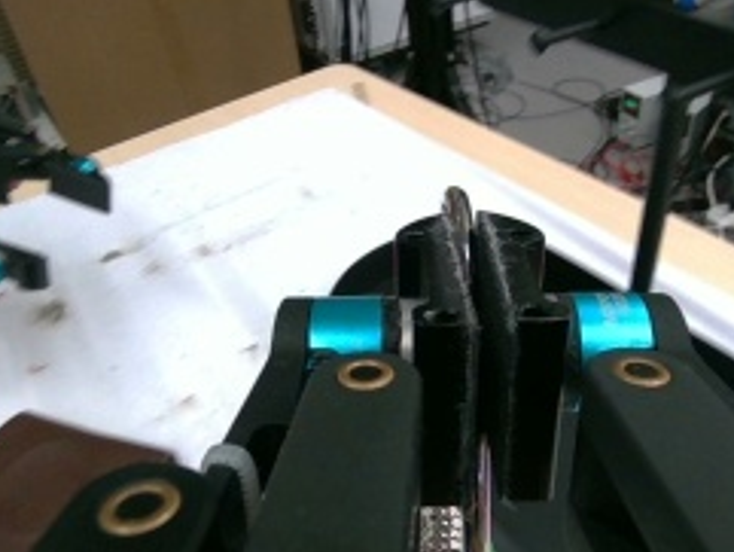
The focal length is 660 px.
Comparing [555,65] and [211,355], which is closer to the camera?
[211,355]

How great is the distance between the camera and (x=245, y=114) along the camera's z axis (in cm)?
71.7

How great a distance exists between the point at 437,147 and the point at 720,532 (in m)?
0.547

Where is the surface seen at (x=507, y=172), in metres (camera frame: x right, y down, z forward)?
(0.119, -0.087, 0.560)

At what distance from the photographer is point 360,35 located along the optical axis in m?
1.296

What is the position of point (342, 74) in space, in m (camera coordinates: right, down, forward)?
(-0.027, -0.229, 0.773)

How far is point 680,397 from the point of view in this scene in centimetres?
6.7

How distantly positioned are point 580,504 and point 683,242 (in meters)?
0.433

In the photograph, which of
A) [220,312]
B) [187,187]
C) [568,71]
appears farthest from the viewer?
[568,71]

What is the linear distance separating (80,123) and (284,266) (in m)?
1.600

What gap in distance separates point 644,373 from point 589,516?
19mm

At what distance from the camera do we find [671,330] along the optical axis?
86 millimetres

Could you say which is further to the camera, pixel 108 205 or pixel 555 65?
pixel 555 65

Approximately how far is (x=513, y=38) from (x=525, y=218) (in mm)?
2162

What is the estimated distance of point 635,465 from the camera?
61mm

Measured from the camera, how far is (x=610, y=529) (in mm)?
74

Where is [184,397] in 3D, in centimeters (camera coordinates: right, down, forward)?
(-10.5, 7.1, 38.6)

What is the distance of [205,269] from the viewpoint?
48.3cm

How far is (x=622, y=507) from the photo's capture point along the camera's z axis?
0.234 feet

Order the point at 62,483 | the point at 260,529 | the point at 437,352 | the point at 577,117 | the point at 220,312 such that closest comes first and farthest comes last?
the point at 260,529
the point at 437,352
the point at 62,483
the point at 220,312
the point at 577,117

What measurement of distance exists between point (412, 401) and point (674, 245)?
447mm

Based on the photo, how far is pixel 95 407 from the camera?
39.0cm

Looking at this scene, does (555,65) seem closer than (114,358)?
No
